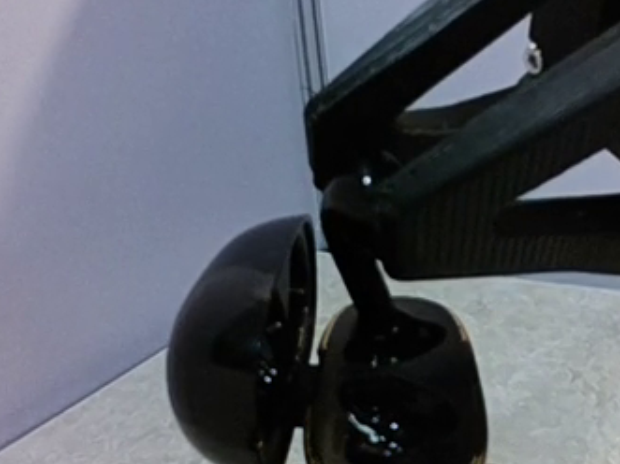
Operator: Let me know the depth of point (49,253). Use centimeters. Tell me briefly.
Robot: Point (49,253) has a depth from the camera of 63.9 cm.
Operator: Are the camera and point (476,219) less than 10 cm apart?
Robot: yes
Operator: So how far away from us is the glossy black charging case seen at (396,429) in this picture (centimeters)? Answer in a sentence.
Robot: The depth of the glossy black charging case seen at (396,429) is 8.3 cm.
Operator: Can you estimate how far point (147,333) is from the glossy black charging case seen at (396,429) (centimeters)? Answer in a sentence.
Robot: The vector from the glossy black charging case seen at (396,429) to point (147,333) has a length of 71.1 cm.
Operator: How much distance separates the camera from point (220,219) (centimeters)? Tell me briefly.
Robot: The camera sees point (220,219) at a depth of 83.8 cm.
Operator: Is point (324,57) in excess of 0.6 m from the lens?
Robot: yes
